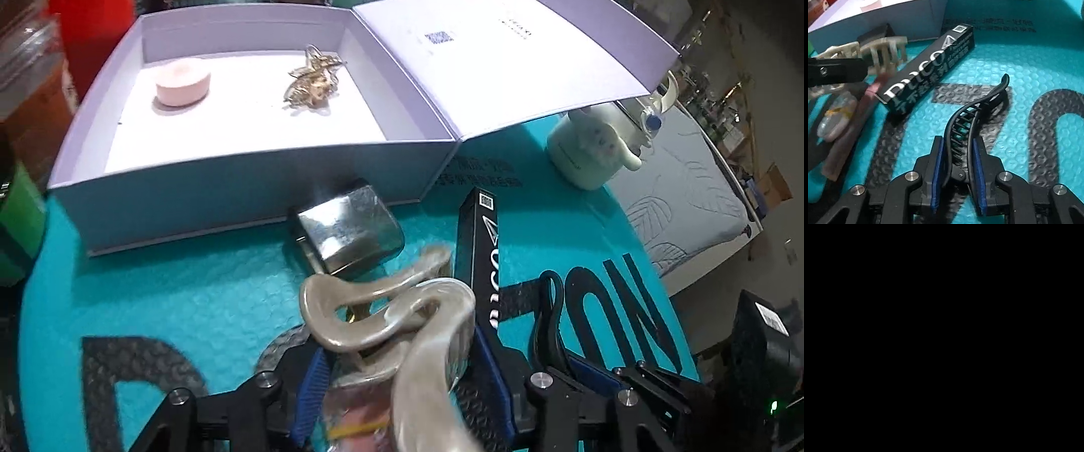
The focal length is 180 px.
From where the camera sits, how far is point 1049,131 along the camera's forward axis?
125 millimetres

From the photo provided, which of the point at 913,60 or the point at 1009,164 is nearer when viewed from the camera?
the point at 1009,164

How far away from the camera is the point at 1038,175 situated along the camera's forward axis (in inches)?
4.33

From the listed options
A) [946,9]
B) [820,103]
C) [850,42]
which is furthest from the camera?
[946,9]

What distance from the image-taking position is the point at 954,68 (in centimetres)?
17.6

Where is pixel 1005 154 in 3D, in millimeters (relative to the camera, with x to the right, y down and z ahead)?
(43, 32, 124)

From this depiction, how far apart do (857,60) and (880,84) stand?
0.148 feet

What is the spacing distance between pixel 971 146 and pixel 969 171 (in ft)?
0.059

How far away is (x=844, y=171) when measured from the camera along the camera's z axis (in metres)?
0.136

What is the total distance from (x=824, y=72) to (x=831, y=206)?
113 millimetres

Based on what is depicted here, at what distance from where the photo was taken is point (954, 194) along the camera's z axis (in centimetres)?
11.5

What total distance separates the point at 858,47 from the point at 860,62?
0.059ft

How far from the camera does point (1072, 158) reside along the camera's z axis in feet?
0.359

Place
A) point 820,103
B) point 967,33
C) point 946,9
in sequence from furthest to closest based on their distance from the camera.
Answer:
point 946,9 → point 820,103 → point 967,33

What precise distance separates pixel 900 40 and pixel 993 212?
15.3 cm

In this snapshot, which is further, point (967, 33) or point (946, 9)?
point (946, 9)

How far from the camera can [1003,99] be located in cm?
14.8

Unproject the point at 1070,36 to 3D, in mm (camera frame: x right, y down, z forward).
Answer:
(164, -96, 178)

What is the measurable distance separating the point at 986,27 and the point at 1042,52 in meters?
0.082

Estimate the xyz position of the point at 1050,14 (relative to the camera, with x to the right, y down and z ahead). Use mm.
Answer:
(159, -147, 211)

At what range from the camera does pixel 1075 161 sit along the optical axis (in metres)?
0.107

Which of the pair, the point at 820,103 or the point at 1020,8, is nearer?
the point at 820,103

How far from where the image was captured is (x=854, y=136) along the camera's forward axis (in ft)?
0.484
